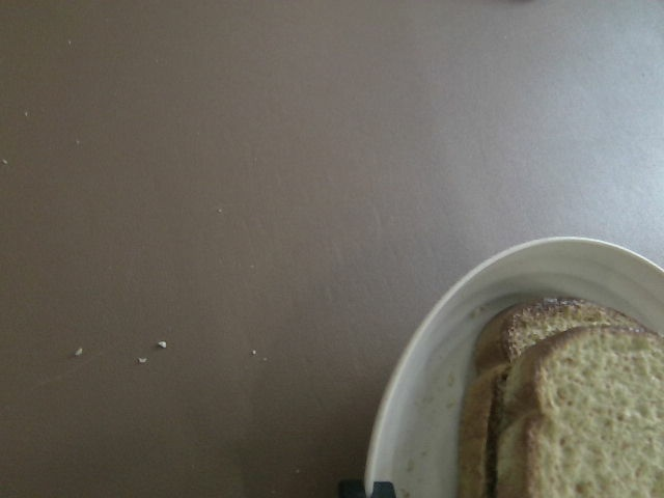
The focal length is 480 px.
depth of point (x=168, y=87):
23.1 centimetres.
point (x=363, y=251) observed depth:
24.0 centimetres.
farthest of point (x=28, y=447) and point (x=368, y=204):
Point (x=368, y=204).
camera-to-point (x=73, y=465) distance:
17.3 centimetres.
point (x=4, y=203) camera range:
19.1 centimetres.
